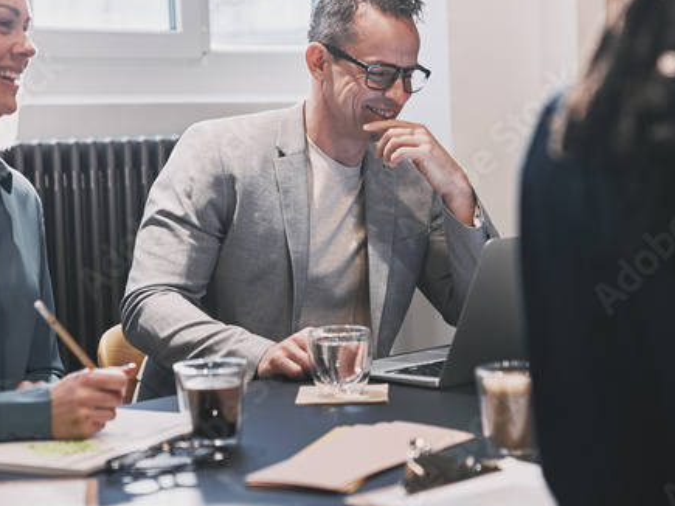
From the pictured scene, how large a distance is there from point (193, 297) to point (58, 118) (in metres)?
1.45

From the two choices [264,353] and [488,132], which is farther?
[488,132]

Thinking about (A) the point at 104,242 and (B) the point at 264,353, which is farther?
(A) the point at 104,242

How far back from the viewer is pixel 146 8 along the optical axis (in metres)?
3.97

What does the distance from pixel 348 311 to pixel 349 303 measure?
19mm

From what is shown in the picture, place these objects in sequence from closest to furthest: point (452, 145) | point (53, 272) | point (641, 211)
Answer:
point (641, 211)
point (53, 272)
point (452, 145)

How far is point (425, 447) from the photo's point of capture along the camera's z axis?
4.67 ft

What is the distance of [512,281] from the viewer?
1.72 meters

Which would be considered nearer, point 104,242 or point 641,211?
point 641,211

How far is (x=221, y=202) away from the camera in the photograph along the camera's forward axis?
8.08 ft

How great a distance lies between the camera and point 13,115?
215cm

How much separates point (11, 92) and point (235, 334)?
600 millimetres

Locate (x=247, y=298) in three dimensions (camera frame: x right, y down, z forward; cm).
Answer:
(-20, 10, 248)

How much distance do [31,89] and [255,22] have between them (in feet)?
3.11

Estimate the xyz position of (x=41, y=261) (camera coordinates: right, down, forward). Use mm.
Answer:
(-551, 16, 2095)

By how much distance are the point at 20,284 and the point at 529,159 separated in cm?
120

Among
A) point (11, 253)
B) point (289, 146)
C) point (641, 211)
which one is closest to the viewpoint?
point (641, 211)

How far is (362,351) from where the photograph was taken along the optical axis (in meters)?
1.74

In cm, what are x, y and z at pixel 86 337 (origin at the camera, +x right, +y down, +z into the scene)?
(-77, 26, 344)

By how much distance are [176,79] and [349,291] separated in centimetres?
177

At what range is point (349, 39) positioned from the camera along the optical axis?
2.52m

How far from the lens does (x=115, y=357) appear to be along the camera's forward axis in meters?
2.50

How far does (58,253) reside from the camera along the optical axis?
3.42 metres
